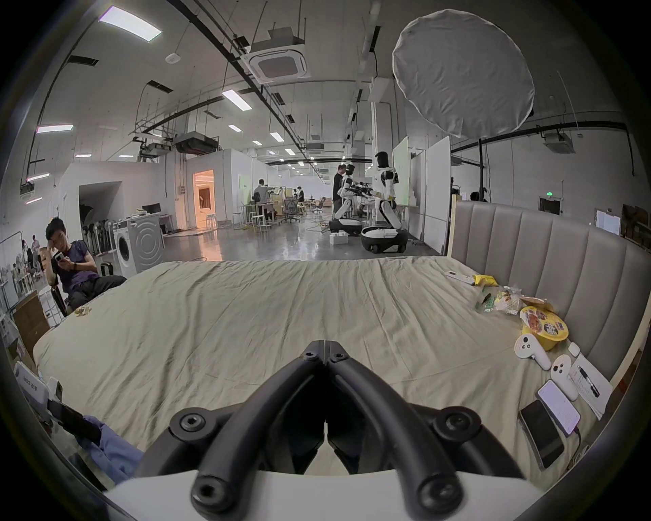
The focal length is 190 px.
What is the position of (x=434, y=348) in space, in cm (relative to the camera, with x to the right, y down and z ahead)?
(25.5, 20.7, 37.7)

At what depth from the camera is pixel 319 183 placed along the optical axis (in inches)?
260.75

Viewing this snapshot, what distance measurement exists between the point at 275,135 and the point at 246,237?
14.461ft

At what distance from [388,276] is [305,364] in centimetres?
77.0

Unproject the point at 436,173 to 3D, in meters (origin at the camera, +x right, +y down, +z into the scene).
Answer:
(1.713, -1.343, 2.460)

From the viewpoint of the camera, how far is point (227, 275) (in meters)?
0.829

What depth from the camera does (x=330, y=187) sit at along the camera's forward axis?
664.1 cm

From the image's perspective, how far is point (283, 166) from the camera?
652.9cm

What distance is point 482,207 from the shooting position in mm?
700

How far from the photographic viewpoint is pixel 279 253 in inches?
125.31

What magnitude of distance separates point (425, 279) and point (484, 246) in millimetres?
359

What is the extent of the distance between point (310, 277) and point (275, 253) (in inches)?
99.17

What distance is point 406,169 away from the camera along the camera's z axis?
3.339m

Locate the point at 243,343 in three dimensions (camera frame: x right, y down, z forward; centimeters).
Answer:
(-20.1, 20.0, 41.4)

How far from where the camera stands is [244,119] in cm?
538.1

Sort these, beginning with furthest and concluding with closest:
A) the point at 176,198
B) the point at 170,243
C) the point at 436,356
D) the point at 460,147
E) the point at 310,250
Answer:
the point at 460,147, the point at 176,198, the point at 170,243, the point at 310,250, the point at 436,356

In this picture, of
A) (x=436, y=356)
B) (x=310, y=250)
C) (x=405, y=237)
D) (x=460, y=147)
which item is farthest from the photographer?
(x=460, y=147)

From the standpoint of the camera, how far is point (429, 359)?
35.1 cm

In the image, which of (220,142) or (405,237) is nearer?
(405,237)

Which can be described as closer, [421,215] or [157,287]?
[157,287]

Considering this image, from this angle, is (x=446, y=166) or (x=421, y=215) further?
(x=421, y=215)

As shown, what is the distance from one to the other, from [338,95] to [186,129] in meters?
5.435

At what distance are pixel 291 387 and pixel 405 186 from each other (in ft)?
13.078
